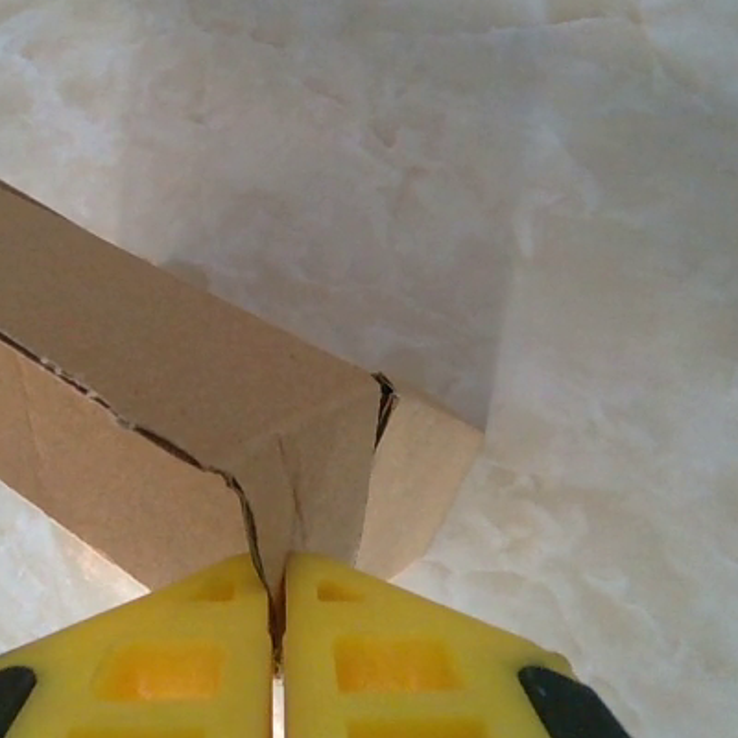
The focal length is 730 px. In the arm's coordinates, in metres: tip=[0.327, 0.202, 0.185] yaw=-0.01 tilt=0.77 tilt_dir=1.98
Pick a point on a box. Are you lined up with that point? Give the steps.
Box: at (185, 434)
Spot straight below the gripper: (459, 531)
Offset right in the image ~ -0.004 m
Offset up in the image ~ 0.018 m
Image right, in the arm's axes = (cos(yaw), sin(yaw)) = (cos(-0.01), sin(-0.01)) = (1.000, -0.010)
Image up, in the arm's axes = (-sin(yaw), cos(yaw)) = (0.010, 1.000)
Move = offset right * image right + offset up * image up = -0.004 * (1.000, -0.010) + 0.018 * (0.010, 1.000) = (-0.004, 0.018) m
New position = tip + move = (0.327, 0.202) + (-0.004, 0.018) = (0.323, 0.220) m
Length of the move = sqrt((-0.004)**2 + 0.018**2) = 0.018 m
Lined up (within 0.02 m)? 0.018 < 0.02, so yes
